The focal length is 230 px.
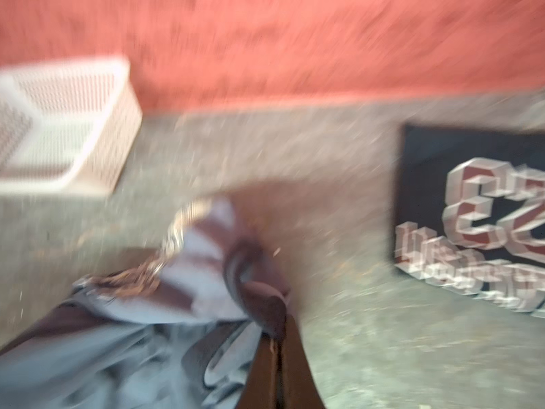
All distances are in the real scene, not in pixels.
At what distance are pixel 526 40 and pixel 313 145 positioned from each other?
35.3cm

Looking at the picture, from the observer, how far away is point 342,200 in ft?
1.182

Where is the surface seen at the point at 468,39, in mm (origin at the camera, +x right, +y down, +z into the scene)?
(305, -241, 346)

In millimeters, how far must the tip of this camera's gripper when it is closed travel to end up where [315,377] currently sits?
237

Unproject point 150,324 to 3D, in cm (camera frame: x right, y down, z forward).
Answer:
(-13.7, 12.5, 26.1)

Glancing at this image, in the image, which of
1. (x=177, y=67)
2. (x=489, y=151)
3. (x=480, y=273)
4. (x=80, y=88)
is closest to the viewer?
(x=480, y=273)

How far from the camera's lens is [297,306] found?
310 millimetres

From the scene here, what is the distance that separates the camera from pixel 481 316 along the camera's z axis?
27.3 cm

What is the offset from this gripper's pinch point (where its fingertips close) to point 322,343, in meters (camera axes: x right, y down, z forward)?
(0.062, 0.114, 0.194)

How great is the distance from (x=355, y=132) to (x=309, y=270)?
0.799 ft

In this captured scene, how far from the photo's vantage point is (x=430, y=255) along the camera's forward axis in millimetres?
272

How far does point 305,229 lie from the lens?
35.2 centimetres

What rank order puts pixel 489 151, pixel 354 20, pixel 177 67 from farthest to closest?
pixel 177 67 → pixel 354 20 → pixel 489 151

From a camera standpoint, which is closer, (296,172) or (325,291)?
(325,291)

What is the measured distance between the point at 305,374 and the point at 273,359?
0.011 metres

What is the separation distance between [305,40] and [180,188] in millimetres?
321

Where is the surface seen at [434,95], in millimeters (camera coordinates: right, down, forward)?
(298, -187, 411)

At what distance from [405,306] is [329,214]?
0.487ft

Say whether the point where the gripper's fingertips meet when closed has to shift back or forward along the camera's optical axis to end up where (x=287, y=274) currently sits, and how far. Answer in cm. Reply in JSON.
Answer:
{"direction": "forward", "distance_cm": 23.4}

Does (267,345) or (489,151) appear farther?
(489,151)

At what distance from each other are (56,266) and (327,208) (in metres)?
0.464

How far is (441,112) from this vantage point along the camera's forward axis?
0.395m

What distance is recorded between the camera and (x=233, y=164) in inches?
16.67

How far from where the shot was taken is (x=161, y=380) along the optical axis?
0.826 feet

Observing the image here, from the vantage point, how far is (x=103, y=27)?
0.388m

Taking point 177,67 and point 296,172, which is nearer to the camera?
point 296,172

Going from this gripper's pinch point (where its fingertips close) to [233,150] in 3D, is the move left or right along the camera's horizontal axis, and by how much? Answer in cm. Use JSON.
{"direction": "left", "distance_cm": 7.3}
